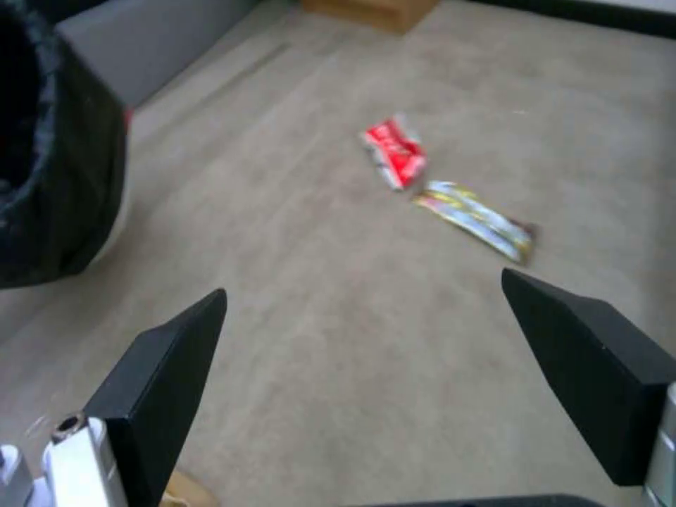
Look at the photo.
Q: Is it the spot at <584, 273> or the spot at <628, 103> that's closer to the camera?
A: the spot at <584, 273>
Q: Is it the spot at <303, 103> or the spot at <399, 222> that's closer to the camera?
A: the spot at <399, 222>
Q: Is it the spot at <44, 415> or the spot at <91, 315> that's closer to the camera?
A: the spot at <44, 415>
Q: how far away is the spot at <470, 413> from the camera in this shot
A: 0.425 metres
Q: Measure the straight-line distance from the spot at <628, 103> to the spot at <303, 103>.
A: 0.761 metres
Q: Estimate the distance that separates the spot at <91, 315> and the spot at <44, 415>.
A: 0.123 metres
